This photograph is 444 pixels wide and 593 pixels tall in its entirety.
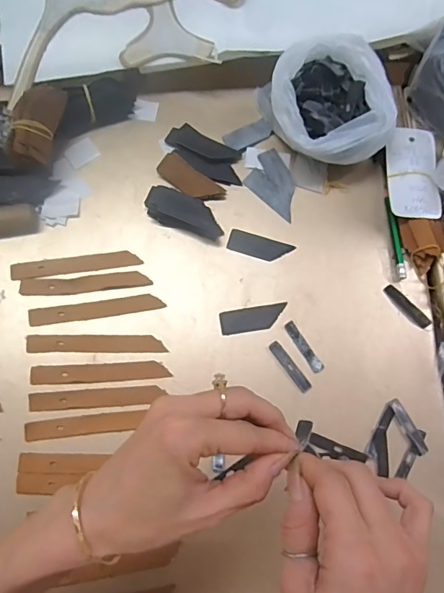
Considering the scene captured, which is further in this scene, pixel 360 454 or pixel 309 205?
pixel 309 205

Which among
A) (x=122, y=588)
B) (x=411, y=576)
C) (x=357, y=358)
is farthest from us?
(x=357, y=358)

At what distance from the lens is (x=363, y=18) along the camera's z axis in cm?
46.0

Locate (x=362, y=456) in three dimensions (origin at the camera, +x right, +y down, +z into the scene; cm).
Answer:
(12.5, 14.2, 40.3)

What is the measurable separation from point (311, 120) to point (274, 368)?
241mm

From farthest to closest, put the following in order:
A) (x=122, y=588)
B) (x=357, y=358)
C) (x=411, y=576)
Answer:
1. (x=357, y=358)
2. (x=122, y=588)
3. (x=411, y=576)

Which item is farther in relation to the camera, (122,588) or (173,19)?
(173,19)

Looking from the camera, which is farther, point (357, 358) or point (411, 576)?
point (357, 358)

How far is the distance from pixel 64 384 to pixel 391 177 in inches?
14.77

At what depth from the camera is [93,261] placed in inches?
17.45

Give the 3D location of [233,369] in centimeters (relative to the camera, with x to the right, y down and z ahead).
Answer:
(1.0, 6.8, 42.0)

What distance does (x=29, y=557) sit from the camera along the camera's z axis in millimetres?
242

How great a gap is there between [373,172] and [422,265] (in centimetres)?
11.0

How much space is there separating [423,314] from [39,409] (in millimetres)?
368

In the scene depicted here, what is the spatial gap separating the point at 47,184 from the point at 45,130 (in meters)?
0.05

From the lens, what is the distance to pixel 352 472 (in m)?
0.25

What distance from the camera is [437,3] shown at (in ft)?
1.46

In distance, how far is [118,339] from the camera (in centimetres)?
42.7

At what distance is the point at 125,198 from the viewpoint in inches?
18.03

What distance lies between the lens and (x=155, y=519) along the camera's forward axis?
9.25 inches

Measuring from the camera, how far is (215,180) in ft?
1.53

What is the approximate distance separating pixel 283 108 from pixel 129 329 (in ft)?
0.83

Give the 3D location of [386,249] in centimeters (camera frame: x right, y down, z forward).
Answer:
(16.5, -4.7, 45.3)
